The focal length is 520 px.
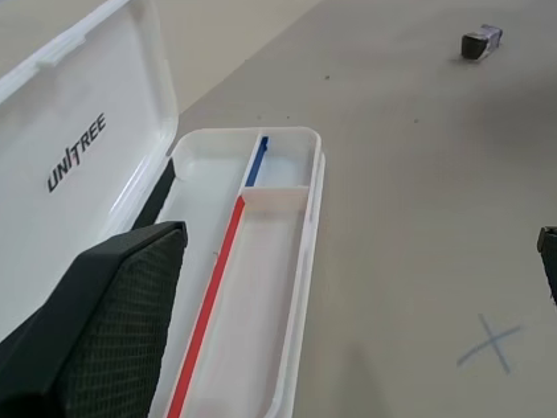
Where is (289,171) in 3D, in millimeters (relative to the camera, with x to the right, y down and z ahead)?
(6, -21, 294)

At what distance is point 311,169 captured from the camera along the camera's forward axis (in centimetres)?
29.1

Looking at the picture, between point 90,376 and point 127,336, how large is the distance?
0.010 m

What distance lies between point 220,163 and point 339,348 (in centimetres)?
14.8

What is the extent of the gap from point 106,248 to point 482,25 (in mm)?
463

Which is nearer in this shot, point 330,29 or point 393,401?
point 393,401

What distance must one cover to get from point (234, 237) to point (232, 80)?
0.194m

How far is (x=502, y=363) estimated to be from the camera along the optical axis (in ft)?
0.614

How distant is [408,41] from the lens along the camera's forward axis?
0.440m

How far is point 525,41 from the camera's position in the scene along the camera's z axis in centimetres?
42.0

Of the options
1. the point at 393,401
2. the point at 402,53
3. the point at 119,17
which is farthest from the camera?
the point at 402,53

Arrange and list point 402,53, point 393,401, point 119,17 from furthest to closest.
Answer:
point 402,53 > point 119,17 > point 393,401

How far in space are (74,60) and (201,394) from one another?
0.462 feet

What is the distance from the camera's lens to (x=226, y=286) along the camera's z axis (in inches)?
9.05

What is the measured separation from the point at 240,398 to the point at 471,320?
9.6cm

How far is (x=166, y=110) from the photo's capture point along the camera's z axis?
302mm

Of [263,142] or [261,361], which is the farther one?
[263,142]

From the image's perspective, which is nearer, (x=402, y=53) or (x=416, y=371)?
(x=416, y=371)

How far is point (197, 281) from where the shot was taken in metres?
0.237

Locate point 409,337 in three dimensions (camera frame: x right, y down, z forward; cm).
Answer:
(5.2, 5.1, 20.1)

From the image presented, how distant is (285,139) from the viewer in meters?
0.304

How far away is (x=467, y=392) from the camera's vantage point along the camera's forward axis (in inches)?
7.03

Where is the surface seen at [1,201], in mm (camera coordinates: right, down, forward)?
(-91, -2, 181)
